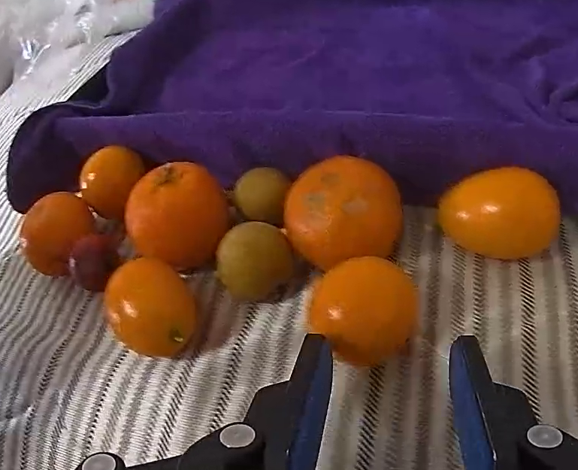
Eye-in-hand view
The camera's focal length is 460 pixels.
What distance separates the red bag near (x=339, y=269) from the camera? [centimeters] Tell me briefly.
I can't spot any red bag.
Order pixel (x=202, y=353) and pixel (x=455, y=25) by distance to the camera: which is closest? Use a full sentence.
Of pixel (x=202, y=353) and pixel (x=455, y=25), the shallower in depth is pixel (x=202, y=353).
Where in the image do you see a small dark red fruit, and how far from the camera (in centimeters)?
(x=92, y=259), 18.0 centimeters
Where in the image do you see the purple towel, and how far from the camera (in centimeters)?
(x=382, y=73), 24.0 centimeters
How much distance separates the camera from the oval yellow-orange fruit near (x=500, y=212)? [centimeters] Use a full sentence.
In camera coordinates, the oval yellow-orange fruit near (x=500, y=212) has a depth of 13.5 centimeters.
